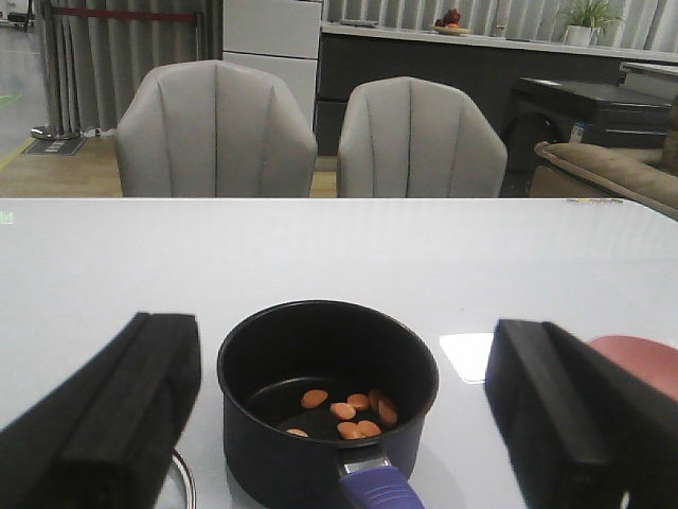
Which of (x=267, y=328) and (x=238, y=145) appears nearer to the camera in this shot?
(x=267, y=328)

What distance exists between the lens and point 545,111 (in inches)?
83.41

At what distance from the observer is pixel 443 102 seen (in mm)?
1421

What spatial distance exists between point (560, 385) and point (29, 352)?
1.792 feet

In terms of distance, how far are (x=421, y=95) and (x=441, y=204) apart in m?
0.537

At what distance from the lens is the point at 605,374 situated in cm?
8.2

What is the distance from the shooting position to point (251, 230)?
0.806 m

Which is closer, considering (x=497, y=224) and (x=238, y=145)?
(x=497, y=224)

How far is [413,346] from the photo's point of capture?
43.0cm

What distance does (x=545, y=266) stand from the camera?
78.7cm

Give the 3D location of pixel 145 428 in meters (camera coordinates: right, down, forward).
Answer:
(-0.029, 0.029, 0.078)

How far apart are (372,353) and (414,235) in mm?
398

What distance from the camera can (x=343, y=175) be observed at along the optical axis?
130.3cm

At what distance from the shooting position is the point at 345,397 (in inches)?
19.12

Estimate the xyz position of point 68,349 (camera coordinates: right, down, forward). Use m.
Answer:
(-0.268, 0.117, 0.517)

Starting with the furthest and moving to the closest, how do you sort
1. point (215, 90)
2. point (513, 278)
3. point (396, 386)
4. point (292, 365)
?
point (215, 90) > point (513, 278) > point (292, 365) > point (396, 386)

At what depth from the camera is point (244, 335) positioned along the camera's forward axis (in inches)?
17.41

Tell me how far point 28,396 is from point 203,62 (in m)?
1.042

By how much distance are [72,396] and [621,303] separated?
0.756m

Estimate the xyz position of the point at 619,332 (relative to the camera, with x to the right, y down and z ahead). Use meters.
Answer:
(0.341, 0.124, 0.640)

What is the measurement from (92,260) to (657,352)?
0.659m

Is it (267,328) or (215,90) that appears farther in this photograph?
(215,90)

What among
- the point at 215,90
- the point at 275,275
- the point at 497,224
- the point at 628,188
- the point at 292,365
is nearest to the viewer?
the point at 292,365
